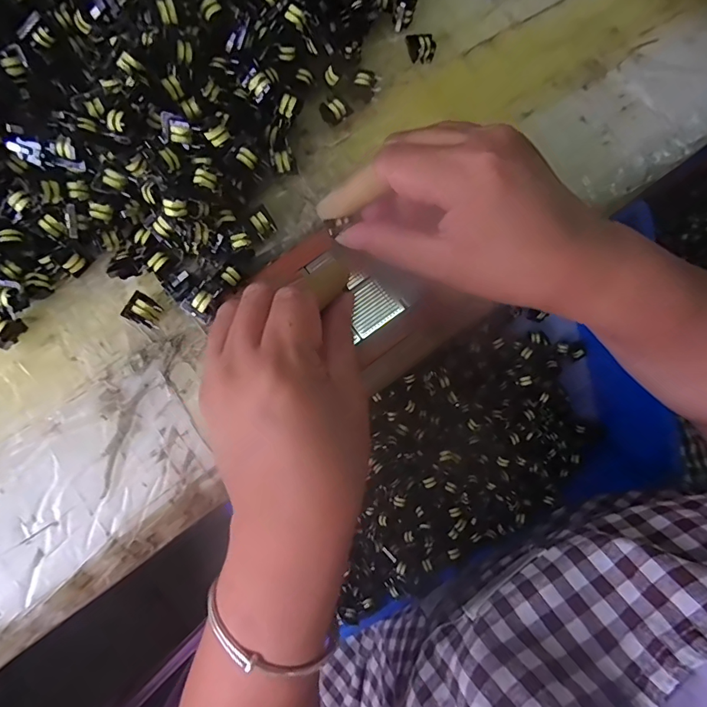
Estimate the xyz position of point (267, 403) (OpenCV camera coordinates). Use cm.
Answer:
(-3.0, 1.8, 15.8)

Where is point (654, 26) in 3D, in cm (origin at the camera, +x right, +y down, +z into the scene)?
(19.3, -20.9, 28.5)

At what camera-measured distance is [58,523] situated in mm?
214

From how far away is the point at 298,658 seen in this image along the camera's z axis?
0.18 meters

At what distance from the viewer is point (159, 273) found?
0.743 ft

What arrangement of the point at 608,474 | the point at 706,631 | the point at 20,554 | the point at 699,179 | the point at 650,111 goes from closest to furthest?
the point at 706,631
the point at 20,554
the point at 650,111
the point at 608,474
the point at 699,179

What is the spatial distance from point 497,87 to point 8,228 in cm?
27.7

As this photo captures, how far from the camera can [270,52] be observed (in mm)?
243

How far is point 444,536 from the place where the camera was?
0.37 m

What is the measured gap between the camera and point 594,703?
0.595 ft

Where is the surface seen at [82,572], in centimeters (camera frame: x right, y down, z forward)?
(-13.3, 10.8, 21.9)

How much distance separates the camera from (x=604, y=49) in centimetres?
27.7

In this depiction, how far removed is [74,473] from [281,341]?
137 millimetres

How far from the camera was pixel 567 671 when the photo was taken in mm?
194

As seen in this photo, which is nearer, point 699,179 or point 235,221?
point 235,221

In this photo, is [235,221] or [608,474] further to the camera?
[608,474]

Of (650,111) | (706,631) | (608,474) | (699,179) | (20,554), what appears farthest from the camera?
(699,179)

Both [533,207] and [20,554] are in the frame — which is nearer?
[533,207]

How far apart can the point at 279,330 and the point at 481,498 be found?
27.3cm

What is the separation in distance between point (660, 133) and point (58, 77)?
0.34m

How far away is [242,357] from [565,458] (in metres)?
0.36

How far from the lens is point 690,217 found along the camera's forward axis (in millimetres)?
614
